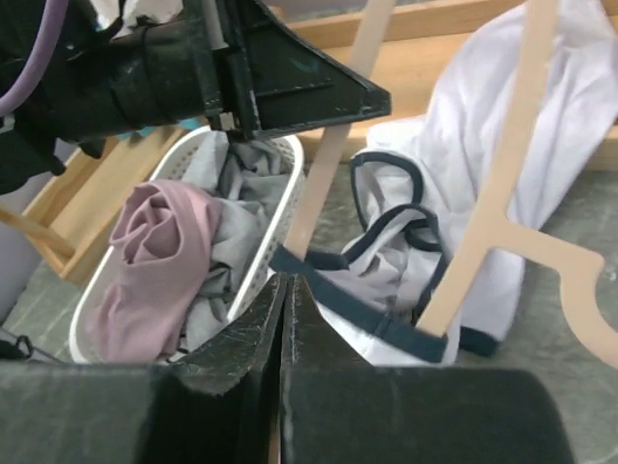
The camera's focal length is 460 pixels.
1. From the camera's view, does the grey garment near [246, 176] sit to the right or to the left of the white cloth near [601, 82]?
left
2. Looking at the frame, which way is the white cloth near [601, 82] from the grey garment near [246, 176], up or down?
up
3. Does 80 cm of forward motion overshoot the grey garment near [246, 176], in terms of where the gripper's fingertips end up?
yes
